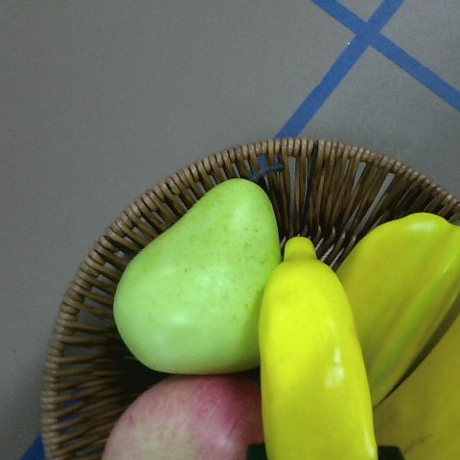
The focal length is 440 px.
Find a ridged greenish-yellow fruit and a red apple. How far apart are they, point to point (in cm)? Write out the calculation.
Ridged greenish-yellow fruit: at (409, 278), depth ≈ 18.3 cm
Red apple: at (189, 422), depth ≈ 16.4 cm
Difference across the image ≈ 10.1 cm
Depth difference = 18.3 − 16.4 = 1.9 cm
Total distance = √(difference across the image² + depth difference²) = √(10.1² + 1.9²) = 10.3 cm
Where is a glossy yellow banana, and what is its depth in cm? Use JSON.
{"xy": [314, 355], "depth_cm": 14.0}
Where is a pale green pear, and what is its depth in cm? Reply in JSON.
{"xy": [194, 287], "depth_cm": 17.1}
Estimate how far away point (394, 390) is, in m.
0.175
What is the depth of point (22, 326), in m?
0.243
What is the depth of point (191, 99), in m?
0.260
